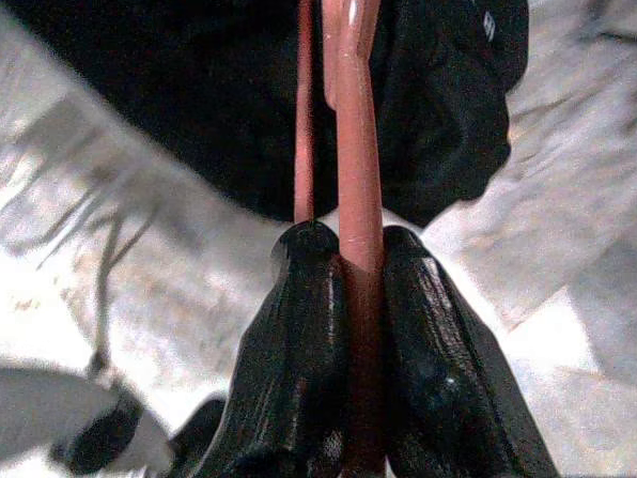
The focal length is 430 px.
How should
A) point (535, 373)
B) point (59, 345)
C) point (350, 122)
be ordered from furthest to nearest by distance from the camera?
point (59, 345)
point (535, 373)
point (350, 122)

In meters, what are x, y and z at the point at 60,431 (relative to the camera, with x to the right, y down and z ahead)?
(-0.231, 0.172, 0.391)

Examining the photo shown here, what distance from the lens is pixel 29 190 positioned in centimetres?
115.1

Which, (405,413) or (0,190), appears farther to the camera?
(0,190)

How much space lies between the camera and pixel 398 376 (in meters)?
0.064

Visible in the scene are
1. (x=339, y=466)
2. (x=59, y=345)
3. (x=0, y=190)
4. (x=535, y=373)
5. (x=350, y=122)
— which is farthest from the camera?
(x=0, y=190)

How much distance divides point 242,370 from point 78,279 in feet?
3.466

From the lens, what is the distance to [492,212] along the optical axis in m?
0.885

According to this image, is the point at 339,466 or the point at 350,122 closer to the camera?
the point at 339,466

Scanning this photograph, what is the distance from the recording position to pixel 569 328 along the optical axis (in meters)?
0.754

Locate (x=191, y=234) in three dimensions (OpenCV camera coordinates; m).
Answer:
(-0.285, -0.010, 0.976)

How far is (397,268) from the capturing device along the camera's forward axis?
75 millimetres

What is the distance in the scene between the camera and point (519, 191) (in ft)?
2.938

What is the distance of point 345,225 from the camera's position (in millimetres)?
85

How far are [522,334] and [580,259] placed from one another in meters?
0.197

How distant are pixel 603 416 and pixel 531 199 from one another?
1.365 ft

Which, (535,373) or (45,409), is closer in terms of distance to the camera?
(45,409)

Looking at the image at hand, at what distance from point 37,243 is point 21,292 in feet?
0.416

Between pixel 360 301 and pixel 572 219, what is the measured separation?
0.926m

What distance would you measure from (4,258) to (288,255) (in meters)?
1.233

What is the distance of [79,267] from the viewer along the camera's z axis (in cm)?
99.0

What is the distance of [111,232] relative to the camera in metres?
1.024

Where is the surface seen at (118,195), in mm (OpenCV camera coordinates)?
(-502, -110, 1084)
